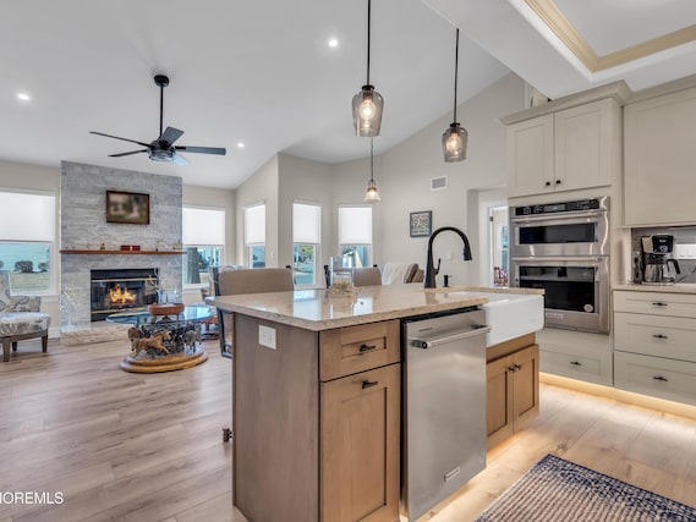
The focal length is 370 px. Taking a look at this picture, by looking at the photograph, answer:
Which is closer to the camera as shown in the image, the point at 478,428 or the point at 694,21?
the point at 478,428

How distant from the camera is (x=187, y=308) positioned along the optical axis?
4.74 m

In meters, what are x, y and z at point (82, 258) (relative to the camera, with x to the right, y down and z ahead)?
(-4.14, -0.04, 5.65)

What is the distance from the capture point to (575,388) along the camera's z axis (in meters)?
3.29

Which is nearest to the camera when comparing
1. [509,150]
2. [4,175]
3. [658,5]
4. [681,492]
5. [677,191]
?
[681,492]

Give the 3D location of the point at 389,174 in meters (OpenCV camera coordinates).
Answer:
(0.70, -1.49, 6.45)

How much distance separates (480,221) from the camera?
5500mm

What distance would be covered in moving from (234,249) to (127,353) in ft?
11.3

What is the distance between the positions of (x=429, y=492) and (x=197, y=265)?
6.51 meters

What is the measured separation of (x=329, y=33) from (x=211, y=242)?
4731 millimetres

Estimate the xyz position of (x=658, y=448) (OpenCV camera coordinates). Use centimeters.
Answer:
(188, 114, 235)

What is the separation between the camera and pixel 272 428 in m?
1.42

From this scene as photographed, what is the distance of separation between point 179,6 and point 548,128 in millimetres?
3399

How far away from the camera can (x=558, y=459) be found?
2190 mm

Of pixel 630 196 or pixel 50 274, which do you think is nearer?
pixel 630 196

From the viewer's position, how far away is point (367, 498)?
135cm

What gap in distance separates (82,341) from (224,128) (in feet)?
11.5

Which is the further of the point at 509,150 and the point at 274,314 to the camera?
the point at 509,150

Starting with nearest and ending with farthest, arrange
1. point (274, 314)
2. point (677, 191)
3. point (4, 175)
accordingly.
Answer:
point (274, 314)
point (677, 191)
point (4, 175)

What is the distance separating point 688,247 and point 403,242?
3.66m

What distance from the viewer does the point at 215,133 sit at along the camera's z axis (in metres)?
5.30

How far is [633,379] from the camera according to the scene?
9.70 ft

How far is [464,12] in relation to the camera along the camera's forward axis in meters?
2.19
